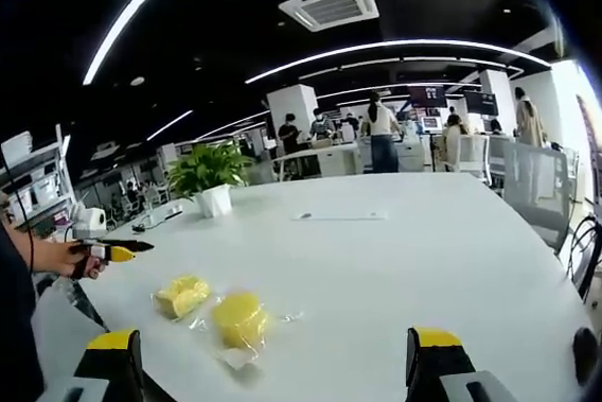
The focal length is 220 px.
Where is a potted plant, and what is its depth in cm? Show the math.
Pixel: (208, 175)
Edge pixels: (193, 198), (234, 144)
Span in the image = sqrt((234 - 193)^2 + (198 - 144)^2) = 68 px
Real span: about 29.7 cm
Depth = focal length * real span / span in the image = 220 * 29.7 / 68 = 96.1 cm
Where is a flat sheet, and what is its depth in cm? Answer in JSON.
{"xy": [340, 213], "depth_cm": 67.0}
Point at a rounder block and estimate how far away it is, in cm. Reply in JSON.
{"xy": [241, 319], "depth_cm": 27.6}
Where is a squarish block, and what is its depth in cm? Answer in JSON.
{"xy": [182, 295], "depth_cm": 37.1}
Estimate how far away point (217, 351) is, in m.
0.276
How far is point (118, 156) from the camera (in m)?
4.598
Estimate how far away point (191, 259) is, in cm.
60.7
